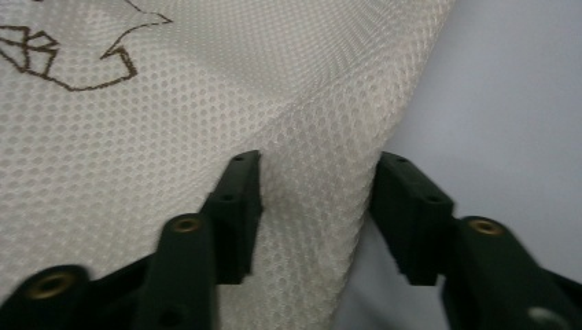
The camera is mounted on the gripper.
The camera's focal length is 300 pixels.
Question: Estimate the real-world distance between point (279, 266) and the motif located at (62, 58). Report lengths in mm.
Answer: About 159 mm apart.

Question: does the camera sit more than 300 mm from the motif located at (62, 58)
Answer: No.

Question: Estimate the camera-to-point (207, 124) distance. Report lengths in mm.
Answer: Depth: 150 mm.

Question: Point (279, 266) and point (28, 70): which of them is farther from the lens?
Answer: That's point (28, 70).

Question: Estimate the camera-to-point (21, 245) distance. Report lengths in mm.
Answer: I'd estimate 112 mm.

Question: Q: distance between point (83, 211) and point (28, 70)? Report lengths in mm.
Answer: About 87 mm.

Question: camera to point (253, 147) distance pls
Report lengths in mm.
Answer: Estimated at 131 mm.

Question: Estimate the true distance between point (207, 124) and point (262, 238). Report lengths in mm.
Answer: Just about 68 mm.

